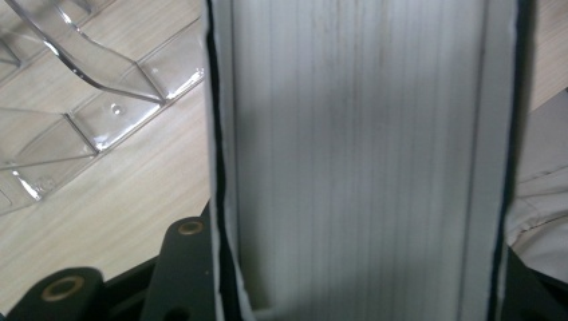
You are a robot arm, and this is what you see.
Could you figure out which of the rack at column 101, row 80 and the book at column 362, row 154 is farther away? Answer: The rack.
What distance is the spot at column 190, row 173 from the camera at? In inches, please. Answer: 11.1 in.
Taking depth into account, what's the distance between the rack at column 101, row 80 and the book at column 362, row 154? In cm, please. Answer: 17.0 cm.
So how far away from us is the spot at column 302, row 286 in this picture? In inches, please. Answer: 2.4 in.
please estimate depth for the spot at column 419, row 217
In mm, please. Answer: 57 mm.
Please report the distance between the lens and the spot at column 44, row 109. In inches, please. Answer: 10.3 in.
